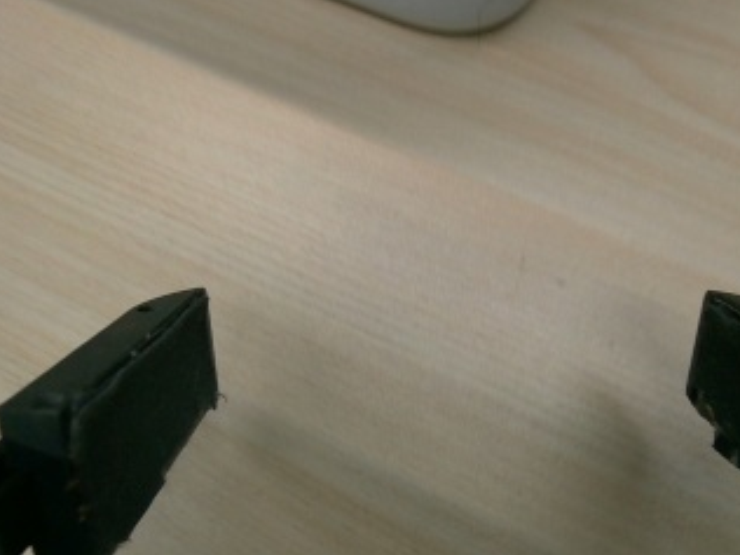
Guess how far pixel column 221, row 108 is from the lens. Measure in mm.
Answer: 146
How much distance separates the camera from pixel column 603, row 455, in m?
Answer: 0.103
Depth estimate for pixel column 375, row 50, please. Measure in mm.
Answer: 153
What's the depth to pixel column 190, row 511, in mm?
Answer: 102
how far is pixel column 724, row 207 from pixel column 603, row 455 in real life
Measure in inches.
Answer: 3.0
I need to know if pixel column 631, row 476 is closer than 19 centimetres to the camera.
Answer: yes
